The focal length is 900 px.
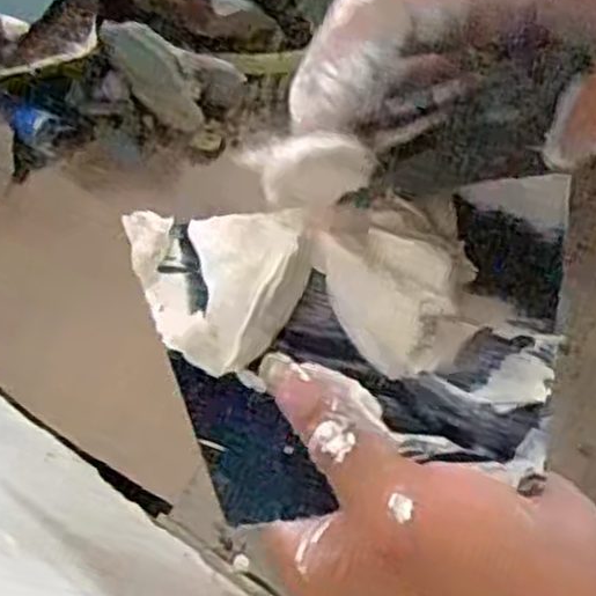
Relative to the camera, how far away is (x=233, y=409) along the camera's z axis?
0.926ft

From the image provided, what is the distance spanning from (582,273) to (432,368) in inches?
10.49

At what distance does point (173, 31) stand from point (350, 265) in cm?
31.6

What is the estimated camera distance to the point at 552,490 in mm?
270

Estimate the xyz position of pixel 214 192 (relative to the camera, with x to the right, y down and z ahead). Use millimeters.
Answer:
(-52, -66, 562)

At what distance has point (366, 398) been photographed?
0.27 metres

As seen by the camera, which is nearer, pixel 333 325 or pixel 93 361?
pixel 333 325

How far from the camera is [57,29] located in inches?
20.54

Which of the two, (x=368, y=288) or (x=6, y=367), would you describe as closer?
(x=368, y=288)

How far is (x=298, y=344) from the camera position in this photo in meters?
0.29

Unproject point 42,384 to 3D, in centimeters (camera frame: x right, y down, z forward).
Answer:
(-15.0, 5.1, 54.0)

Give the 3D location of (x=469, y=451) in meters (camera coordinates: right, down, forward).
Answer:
(0.052, 0.047, 0.275)

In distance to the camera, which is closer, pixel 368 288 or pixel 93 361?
pixel 368 288

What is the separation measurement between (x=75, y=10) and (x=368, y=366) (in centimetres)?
33.9

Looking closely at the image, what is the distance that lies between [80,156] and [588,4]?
0.39 metres

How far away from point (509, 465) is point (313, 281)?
0.274 ft

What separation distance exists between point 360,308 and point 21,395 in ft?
1.06

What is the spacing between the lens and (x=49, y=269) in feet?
1.83

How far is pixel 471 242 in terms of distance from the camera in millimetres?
285

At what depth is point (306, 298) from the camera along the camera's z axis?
0.29m

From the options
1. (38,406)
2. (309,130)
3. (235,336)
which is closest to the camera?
(309,130)

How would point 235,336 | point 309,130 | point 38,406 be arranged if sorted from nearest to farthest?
point 309,130
point 235,336
point 38,406

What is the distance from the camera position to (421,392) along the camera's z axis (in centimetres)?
28.0
